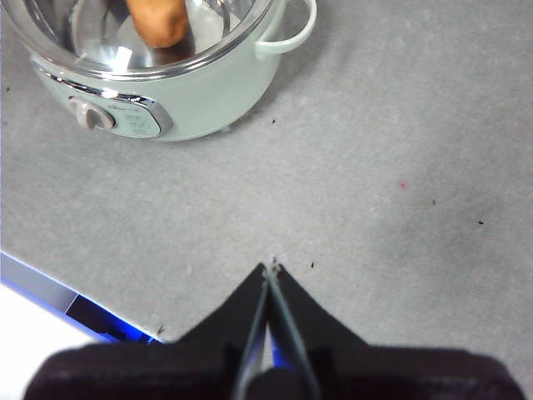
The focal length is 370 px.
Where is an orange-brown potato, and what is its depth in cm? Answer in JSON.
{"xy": [161, 22], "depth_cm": 34.4}
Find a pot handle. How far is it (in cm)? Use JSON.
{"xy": [265, 49], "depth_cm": 31.5}
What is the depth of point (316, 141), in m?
0.424
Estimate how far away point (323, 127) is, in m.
0.428
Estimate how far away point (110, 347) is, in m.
0.056
